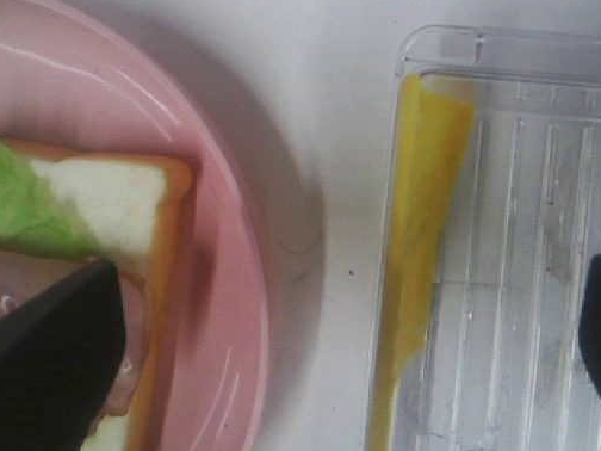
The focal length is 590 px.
Suppose the sandwich at (51,209) is slid to the right in the camera's view while the gripper stays still. Relative to the gripper, is the sandwich at (51,209) moving toward it or away from it?
toward it
If someone said the camera shows the white bread slice at (128,197) on the gripper's right, would you disagree or agree?
disagree
